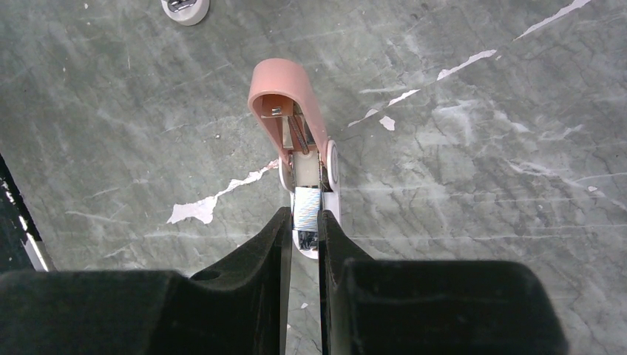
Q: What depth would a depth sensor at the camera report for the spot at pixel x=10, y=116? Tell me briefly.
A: Roughly 228 millimeters.
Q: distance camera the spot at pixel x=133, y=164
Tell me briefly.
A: Roughly 210 millimeters from the viewpoint.
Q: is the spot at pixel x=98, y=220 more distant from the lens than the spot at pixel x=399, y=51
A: Yes
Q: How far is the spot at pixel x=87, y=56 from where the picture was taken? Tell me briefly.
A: Estimated at 210 millimeters.
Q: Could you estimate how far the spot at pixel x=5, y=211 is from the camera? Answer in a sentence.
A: It's roughly 236 millimeters from the lens.
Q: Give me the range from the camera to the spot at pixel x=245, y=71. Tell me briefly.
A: About 189 millimeters from the camera.
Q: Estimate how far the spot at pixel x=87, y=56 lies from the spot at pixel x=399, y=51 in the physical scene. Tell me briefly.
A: 201 millimeters or so.
